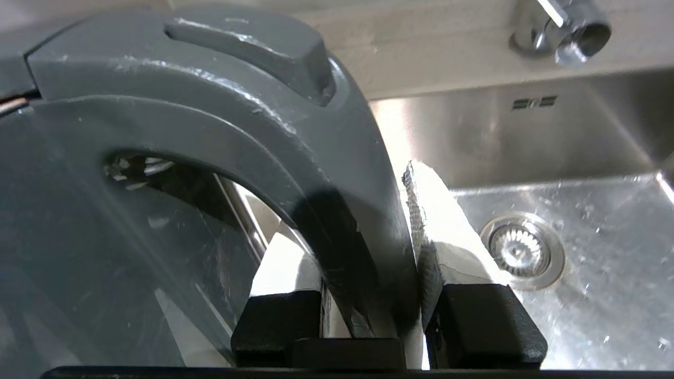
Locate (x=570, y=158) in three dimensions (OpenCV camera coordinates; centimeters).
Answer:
(32.7, -5.2, 47.4)

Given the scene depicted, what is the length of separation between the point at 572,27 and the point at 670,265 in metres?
0.37

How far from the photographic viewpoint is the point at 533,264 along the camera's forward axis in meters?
0.48

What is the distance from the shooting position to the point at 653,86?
36.9cm

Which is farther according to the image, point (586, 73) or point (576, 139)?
point (576, 139)

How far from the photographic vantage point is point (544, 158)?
0.48 m

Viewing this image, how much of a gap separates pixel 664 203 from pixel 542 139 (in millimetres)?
224

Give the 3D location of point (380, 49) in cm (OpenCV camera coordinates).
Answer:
(5.4, -17.8, 41.5)

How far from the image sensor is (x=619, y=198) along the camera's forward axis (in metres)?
0.50

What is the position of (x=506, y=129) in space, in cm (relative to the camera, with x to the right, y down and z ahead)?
(21.4, -8.4, 42.8)

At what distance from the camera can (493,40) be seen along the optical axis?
39.3 cm

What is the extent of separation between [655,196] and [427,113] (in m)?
0.38

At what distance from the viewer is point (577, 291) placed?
45.5 cm

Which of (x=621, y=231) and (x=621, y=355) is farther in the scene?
(x=621, y=231)

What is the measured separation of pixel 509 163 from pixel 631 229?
7.69 inches

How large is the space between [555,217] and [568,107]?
0.18 meters

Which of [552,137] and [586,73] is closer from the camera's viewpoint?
[586,73]

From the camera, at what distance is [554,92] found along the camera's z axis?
1.240 ft

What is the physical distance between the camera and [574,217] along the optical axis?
501mm

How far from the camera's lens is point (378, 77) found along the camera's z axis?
1.304 ft

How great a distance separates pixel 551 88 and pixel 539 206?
20.8cm
